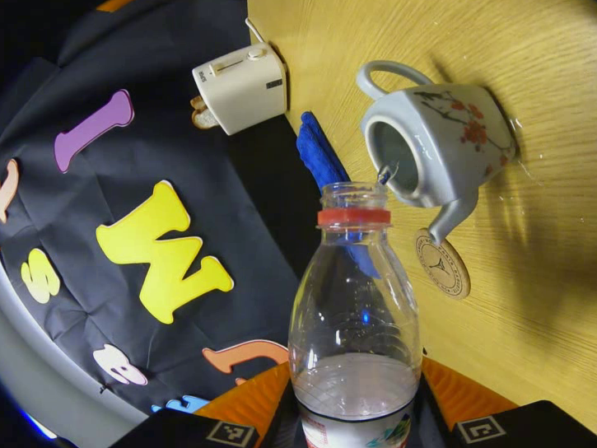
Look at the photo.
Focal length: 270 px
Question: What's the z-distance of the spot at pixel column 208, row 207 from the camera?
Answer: Roughly 0.606 meters from the viewpoint.

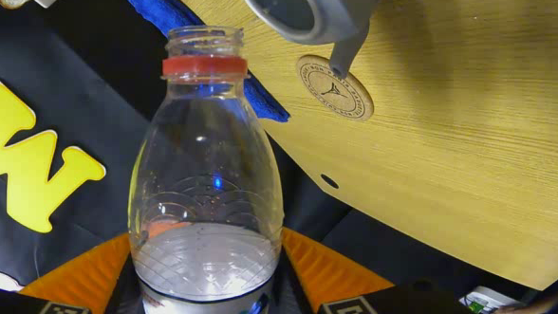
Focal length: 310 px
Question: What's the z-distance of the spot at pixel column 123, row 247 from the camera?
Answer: Roughly 0.113 meters from the viewpoint.

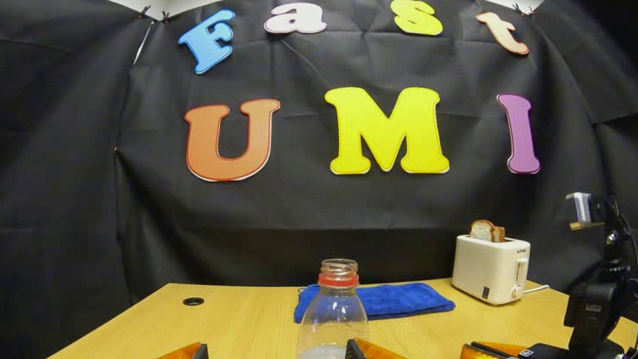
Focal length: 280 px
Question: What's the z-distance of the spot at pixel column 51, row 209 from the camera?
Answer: Roughly 0.490 meters from the viewpoint.

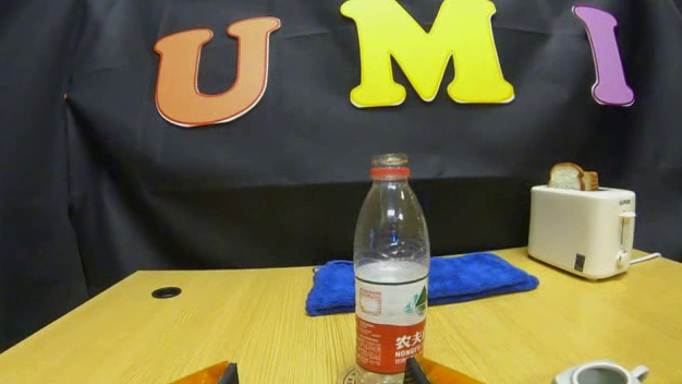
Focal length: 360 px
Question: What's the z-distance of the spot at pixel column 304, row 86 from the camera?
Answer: Roughly 0.649 meters from the viewpoint.

